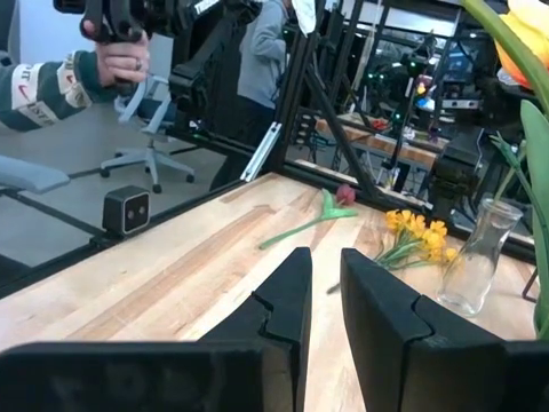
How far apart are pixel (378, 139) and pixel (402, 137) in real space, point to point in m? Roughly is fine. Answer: 0.16 metres.
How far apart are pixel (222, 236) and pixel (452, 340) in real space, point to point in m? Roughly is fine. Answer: 0.46 metres.
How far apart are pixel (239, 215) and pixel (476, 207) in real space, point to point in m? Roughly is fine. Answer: 0.45 metres.
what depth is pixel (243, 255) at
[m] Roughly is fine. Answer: 0.47 metres.
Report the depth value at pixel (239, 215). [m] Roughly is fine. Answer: 0.58 metres.
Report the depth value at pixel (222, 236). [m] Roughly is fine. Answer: 0.50 metres.
